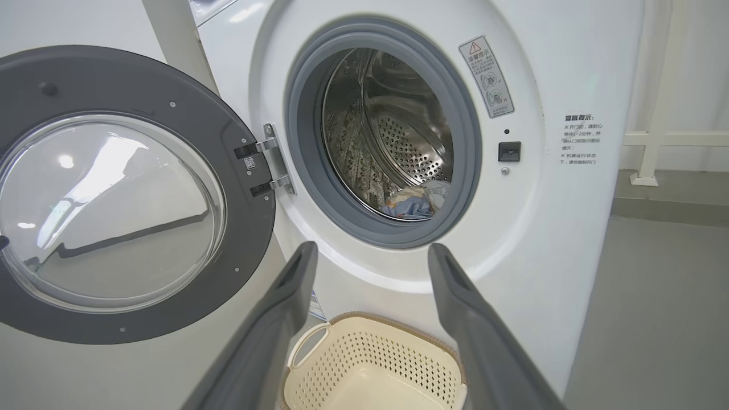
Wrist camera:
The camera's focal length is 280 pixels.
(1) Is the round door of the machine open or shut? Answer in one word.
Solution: Open
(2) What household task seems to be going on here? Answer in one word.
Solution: Laundry
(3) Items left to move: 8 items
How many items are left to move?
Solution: 8 items
(4) I wonder if the white railing @ [654, 137] is further away from the camera than pixel [629, 350]. (yes/no)
Solution: Yes.
(5) Pixel [464, 101] closer than 60 centimeters to the lens? (yes/no)
Solution: Yes.
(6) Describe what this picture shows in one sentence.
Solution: A two-fingered gripper faces a white front-loading washing machine with some cloth in its drum and a cream basket on the floor below.
(7) Camera-to-pixel [400, 361] range? Measure in cm. Number only.
Solution: 51.8
